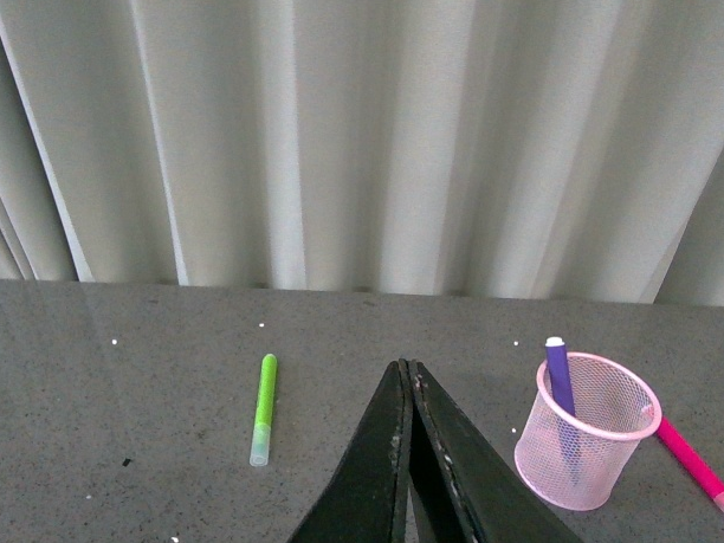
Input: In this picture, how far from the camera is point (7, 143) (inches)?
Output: 21.0 inches.
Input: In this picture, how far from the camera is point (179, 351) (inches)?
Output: 20.7 inches.
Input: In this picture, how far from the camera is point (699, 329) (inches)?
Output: 24.4 inches.
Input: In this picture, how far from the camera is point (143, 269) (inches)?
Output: 26.6 inches.
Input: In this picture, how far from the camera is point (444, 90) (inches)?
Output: 20.0 inches.
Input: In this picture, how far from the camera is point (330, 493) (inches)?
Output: 2.4 inches.
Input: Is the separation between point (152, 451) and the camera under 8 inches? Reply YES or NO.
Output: NO.
